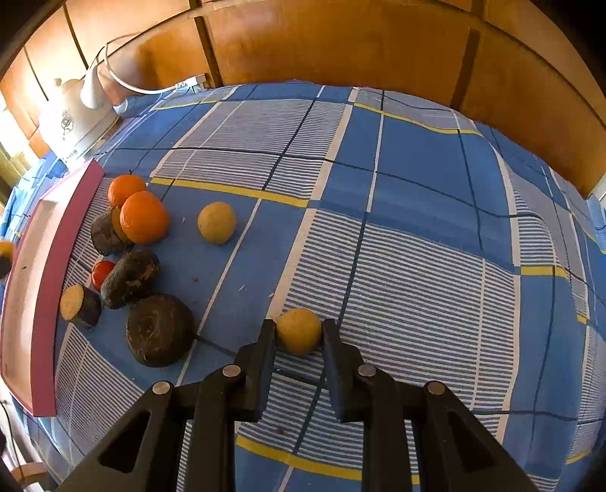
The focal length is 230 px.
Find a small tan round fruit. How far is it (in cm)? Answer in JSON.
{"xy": [297, 327], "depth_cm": 11.0}
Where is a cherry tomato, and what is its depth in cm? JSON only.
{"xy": [104, 267], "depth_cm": 13.0}
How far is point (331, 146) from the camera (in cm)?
18.6
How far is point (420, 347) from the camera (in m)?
0.114
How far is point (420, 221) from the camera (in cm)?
14.8
